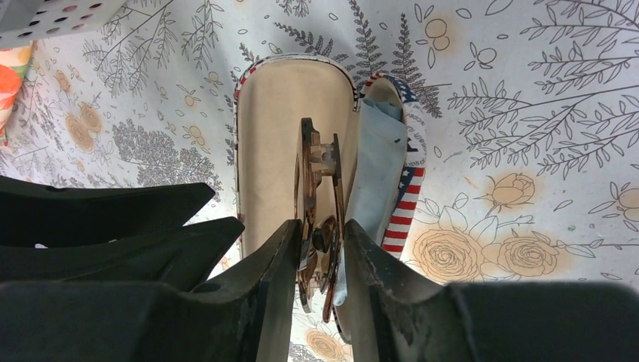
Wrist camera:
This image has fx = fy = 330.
How do the light blue cloth @ (373, 173) and the open tan case @ (275, 151) compare, which is closer to the camera? -> the light blue cloth
I want to know how far the sunglasses @ (321, 219) is from the camera. Round it. -> around 0.13 meters
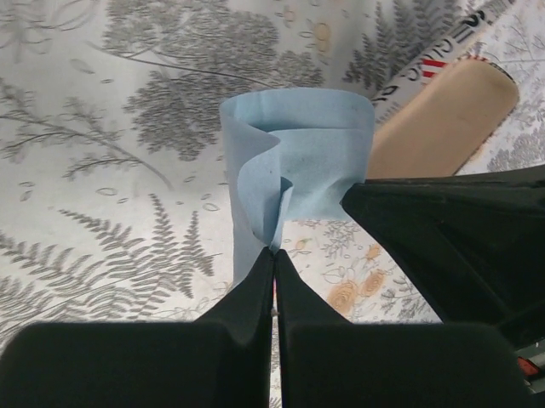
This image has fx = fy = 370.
How do the spot at pixel (261, 218) and the spot at pixel (76, 245) compare, which is closer to the camera? -> the spot at pixel (261, 218)
I want to know how far the blue cloth @ (301, 161) is from the camera. Round it. -> around 0.15 meters
